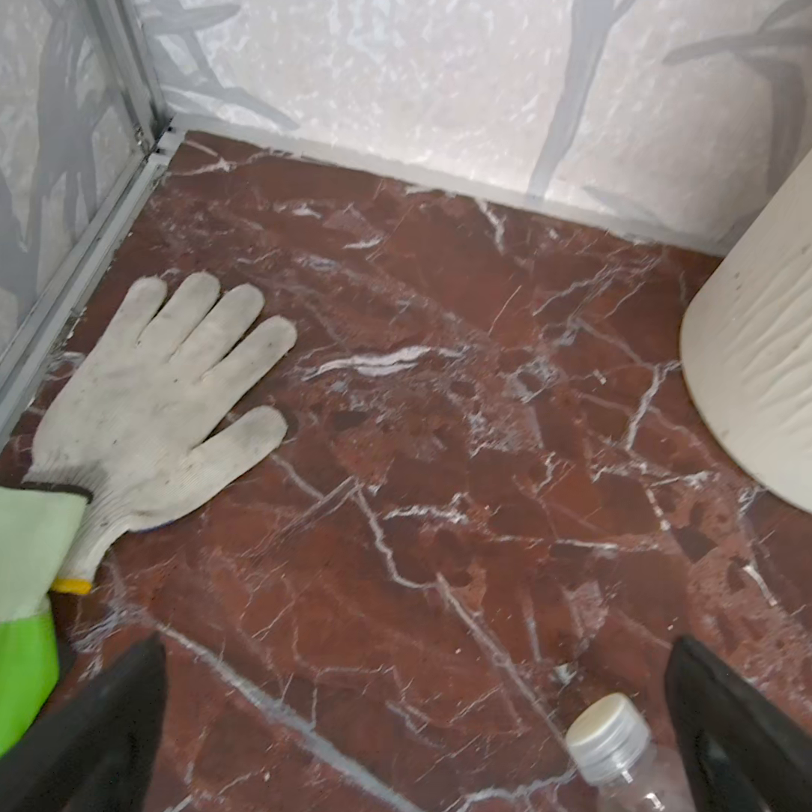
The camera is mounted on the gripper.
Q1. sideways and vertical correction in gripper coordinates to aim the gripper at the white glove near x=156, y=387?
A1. Left 17.2 cm, down 7.0 cm.

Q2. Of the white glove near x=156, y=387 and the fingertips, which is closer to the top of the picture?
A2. The white glove near x=156, y=387.

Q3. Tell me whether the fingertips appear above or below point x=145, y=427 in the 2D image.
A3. Below.

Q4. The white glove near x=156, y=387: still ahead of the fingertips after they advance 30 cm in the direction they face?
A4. No.

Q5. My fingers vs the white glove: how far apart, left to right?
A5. Left 17.2 cm.

